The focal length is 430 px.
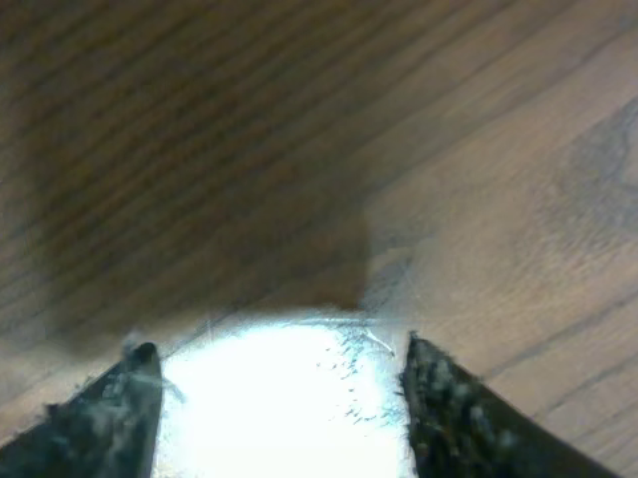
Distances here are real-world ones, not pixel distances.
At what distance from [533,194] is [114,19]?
113 millimetres

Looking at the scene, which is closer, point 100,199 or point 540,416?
point 100,199

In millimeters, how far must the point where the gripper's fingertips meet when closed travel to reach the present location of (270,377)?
22

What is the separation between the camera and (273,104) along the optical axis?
0.336ft

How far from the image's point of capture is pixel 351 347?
0.391 feet

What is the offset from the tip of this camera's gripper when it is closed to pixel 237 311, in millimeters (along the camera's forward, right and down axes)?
(16, -11, -16)

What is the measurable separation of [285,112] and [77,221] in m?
0.06

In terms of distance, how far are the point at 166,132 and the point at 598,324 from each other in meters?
0.13

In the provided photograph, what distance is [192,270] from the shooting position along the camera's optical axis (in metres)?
0.11

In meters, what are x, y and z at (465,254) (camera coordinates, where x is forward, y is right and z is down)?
(0.121, 0.039, 0.004)

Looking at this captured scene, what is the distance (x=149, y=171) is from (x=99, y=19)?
35mm

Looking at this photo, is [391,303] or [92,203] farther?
[391,303]

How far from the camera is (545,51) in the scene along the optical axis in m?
0.11

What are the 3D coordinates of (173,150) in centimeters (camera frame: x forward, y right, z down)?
(9.9, -3.5, -2.1)

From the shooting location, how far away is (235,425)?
11.7 centimetres

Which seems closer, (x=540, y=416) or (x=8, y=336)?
(x=8, y=336)

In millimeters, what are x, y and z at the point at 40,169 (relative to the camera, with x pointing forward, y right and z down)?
(94, -65, -16)

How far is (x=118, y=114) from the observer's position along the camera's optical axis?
3.75 inches

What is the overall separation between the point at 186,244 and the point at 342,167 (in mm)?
43

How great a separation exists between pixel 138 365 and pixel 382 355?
0.214 feet

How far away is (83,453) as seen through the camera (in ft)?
0.21

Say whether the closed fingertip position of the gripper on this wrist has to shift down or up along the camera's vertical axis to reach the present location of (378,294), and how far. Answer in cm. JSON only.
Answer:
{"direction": "up", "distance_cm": 2.0}

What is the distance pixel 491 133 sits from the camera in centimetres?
11.6

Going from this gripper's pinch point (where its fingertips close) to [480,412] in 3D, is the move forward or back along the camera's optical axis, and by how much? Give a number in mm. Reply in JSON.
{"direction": "back", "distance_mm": 21}

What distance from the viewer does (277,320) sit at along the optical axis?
113mm
